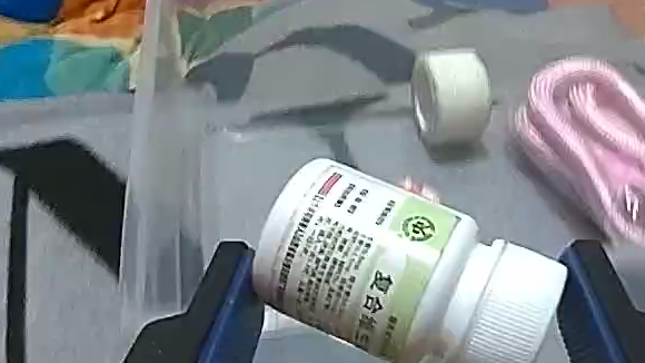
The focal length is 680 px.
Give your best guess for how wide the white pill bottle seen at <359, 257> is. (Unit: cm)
2.7
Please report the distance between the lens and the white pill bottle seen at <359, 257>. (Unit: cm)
10.5
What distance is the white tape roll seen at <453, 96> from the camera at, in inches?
11.1
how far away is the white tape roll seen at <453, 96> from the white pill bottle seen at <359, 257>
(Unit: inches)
7.1
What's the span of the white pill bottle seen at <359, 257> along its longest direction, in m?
0.049
